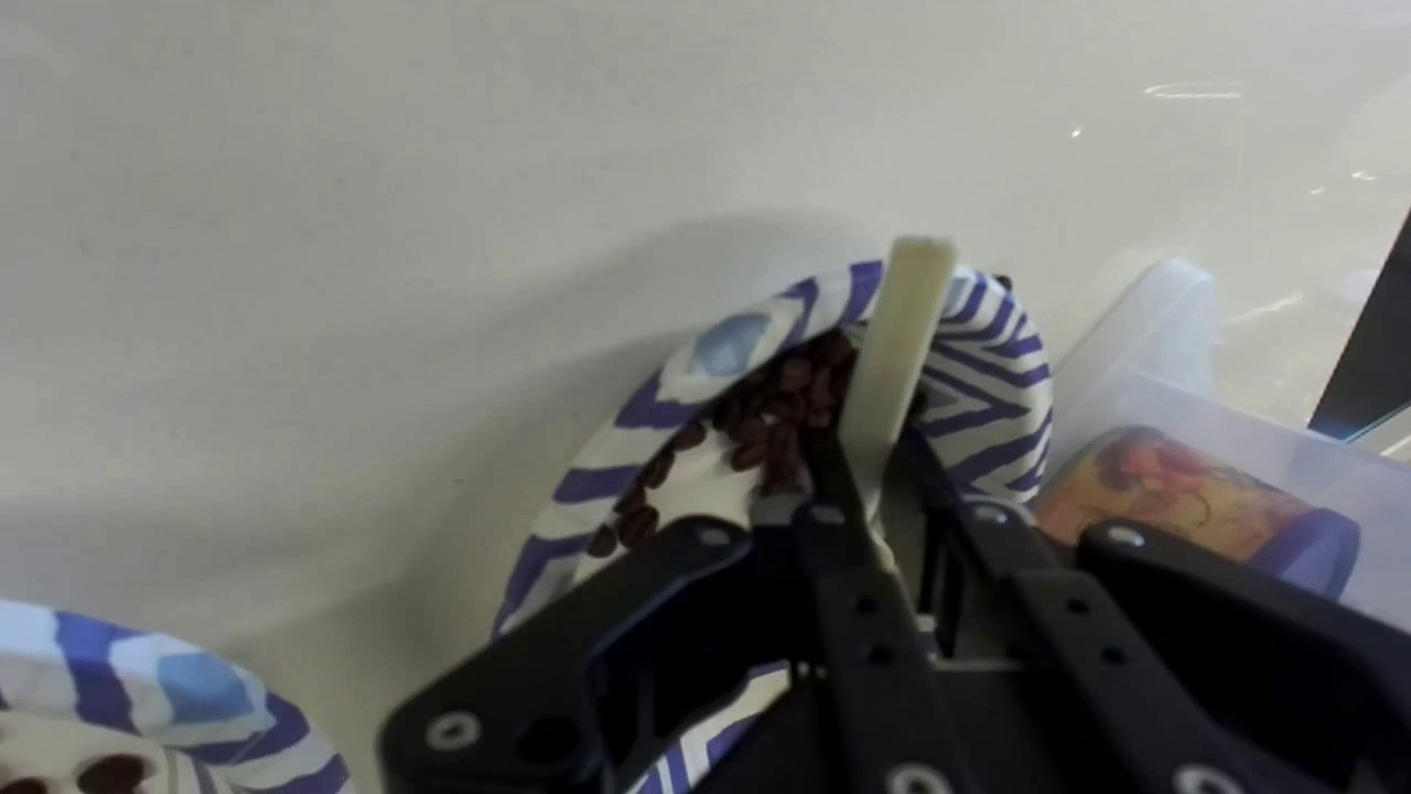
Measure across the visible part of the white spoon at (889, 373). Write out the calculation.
Real span ≈ 1.2 cm
Endpoints: (855, 362), (916, 382)
Span in pixels = sqrt((916 - 855)^2 + (382 - 362)^2) = 64 px
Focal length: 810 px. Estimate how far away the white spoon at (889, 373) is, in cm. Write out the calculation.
Depth = focal length * real span / span in pixels = 810 * 1.2 / 64 = 15.2 cm
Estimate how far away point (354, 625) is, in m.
0.16
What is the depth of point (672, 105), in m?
0.15
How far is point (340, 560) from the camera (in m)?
0.15
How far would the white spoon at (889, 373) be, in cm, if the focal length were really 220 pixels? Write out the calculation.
Depth = focal length * real span / span in pixels = 220 * 1.2 / 64 = 4.1 cm
